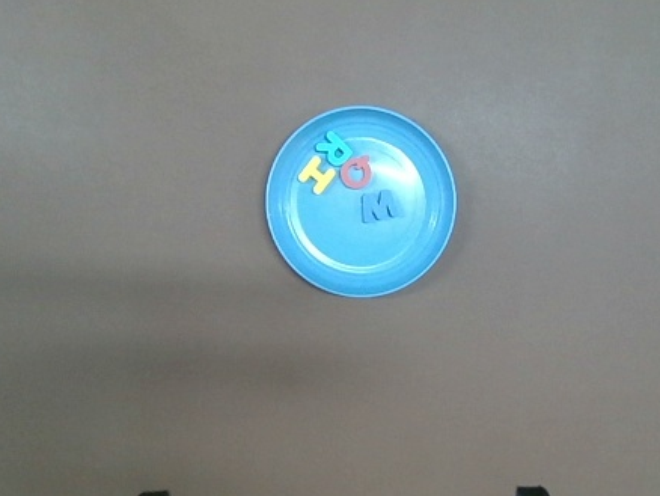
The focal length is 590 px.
The surface at (x=253, y=180) is how far from the surface at (x=107, y=41)?
~204mm

Tell me how far into the scene the surface at (x=253, y=180) sits, measured from the camera.
~638mm

what is distance of the surface at (x=202, y=39) to the camera
~629mm

How much is the distance from the surface at (x=531, y=12) to the surface at (x=409, y=71)?
~140mm

need distance the surface at (x=202, y=39) to the surface at (x=169, y=36)
~34mm

